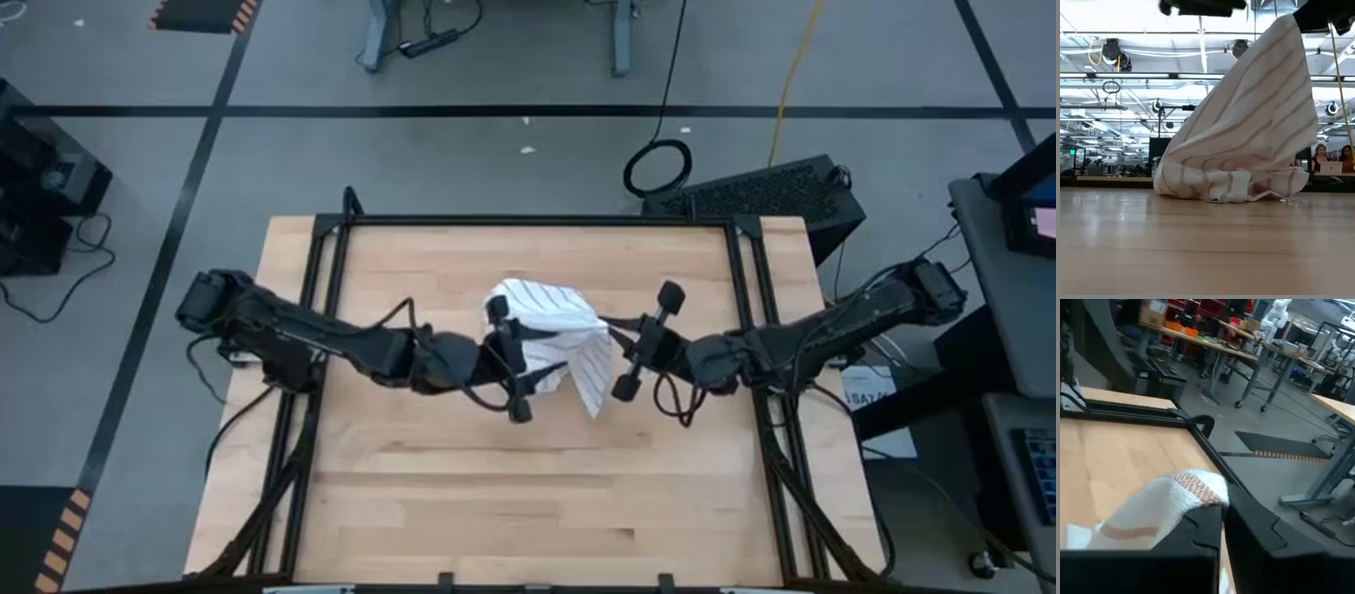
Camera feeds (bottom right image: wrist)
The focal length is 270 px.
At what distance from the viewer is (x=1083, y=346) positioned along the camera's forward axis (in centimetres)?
17.1

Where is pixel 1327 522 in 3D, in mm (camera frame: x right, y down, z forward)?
(996, 631, 2232)

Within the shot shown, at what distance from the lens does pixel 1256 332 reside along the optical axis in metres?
3.636

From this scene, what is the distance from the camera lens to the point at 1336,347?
16.432 feet

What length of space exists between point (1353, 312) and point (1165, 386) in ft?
14.608

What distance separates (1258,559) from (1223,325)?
408.3 centimetres

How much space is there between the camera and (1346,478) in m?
2.629

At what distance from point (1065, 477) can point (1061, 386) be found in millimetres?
261

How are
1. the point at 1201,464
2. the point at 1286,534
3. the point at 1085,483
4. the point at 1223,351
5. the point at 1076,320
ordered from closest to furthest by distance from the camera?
the point at 1286,534 < the point at 1076,320 < the point at 1085,483 < the point at 1201,464 < the point at 1223,351

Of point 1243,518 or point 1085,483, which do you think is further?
point 1085,483

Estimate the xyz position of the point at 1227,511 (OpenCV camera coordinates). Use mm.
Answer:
(6, 21, 86)

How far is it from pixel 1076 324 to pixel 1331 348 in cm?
562.4

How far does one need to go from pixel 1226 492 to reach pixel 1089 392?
711 millimetres

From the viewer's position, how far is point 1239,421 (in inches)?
135.54

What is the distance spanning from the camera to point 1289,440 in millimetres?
3547

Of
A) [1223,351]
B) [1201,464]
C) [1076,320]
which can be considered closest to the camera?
[1076,320]

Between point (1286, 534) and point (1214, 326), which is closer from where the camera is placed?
point (1286, 534)

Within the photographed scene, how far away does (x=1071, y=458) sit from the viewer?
0.477m

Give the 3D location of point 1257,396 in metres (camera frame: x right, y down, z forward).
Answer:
(0.880, -0.884, 4.774)

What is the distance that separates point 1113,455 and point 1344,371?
5.417 m

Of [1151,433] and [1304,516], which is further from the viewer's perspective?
[1304,516]

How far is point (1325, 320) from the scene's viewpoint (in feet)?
15.994

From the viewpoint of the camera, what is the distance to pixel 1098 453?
0.517 metres
